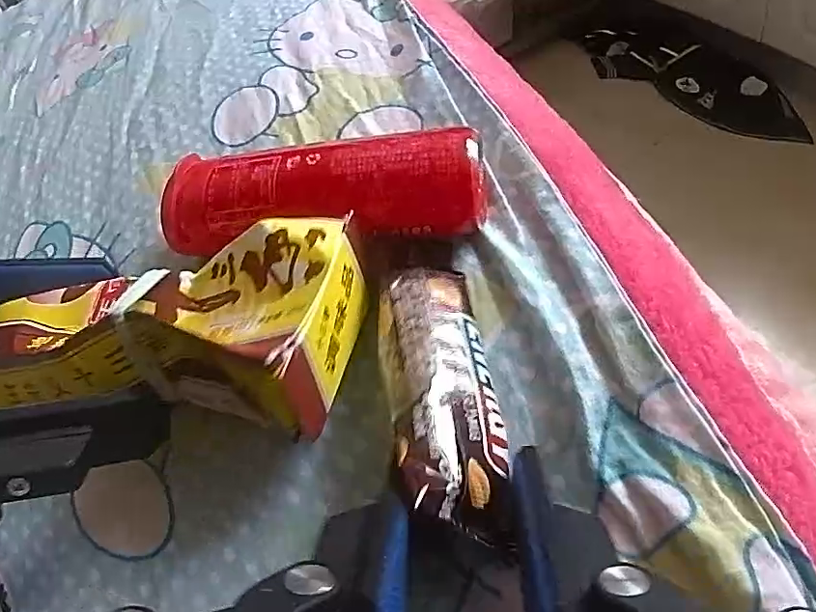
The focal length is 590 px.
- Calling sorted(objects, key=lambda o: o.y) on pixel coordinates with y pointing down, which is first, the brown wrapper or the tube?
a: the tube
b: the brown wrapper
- a
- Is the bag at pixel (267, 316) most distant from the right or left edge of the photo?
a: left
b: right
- b
